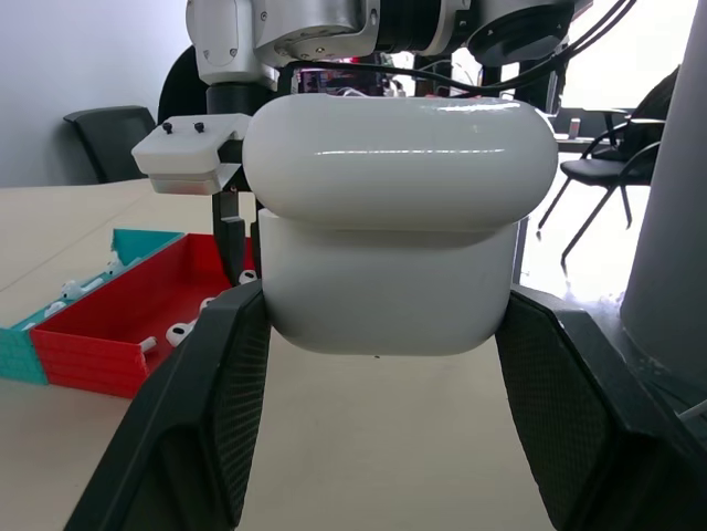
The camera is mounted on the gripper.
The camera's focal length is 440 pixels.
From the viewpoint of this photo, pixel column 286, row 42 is 256 mm away.
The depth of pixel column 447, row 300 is 84 mm.
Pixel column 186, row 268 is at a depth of 343 mm.
